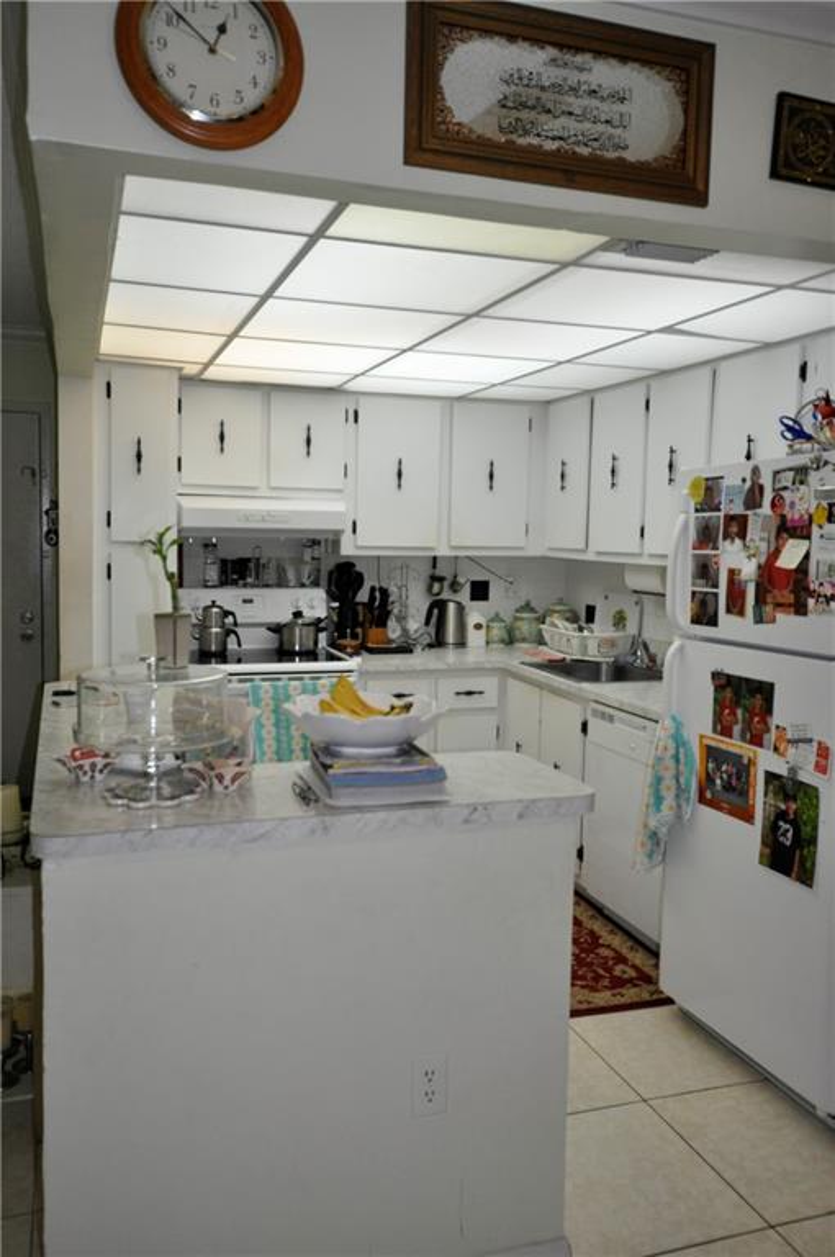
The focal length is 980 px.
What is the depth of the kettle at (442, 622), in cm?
487.6
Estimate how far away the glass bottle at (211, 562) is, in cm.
459.0
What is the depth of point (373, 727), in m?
1.838
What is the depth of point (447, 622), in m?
4.801
